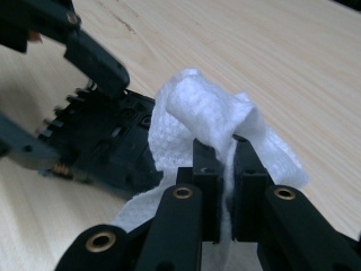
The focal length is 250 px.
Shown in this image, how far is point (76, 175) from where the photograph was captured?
0.15 m

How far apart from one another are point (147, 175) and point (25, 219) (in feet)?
0.26

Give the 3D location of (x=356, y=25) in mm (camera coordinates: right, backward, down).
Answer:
(255, -339, -160)

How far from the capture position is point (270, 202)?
0.203 feet

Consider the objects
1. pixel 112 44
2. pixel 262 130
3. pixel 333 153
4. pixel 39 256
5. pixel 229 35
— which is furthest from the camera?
pixel 229 35

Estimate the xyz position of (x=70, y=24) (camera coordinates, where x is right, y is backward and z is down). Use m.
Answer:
(-0.060, -0.138, -0.061)

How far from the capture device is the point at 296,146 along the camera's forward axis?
0.19m

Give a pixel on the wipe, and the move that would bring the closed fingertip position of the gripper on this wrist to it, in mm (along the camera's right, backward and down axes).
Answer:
(204, 113), offset (-6, 21, -15)

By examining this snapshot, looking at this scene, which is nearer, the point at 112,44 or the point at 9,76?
the point at 9,76

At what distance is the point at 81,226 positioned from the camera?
147 millimetres

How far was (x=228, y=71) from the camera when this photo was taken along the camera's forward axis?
251 millimetres

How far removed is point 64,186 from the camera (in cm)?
16.3

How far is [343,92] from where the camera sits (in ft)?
0.78

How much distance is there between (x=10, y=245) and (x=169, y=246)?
13.4cm

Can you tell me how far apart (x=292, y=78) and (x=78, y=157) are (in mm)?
216

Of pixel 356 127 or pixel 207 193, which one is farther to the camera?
pixel 356 127

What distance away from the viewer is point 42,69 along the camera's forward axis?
0.24 metres

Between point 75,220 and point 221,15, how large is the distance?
1.011 feet
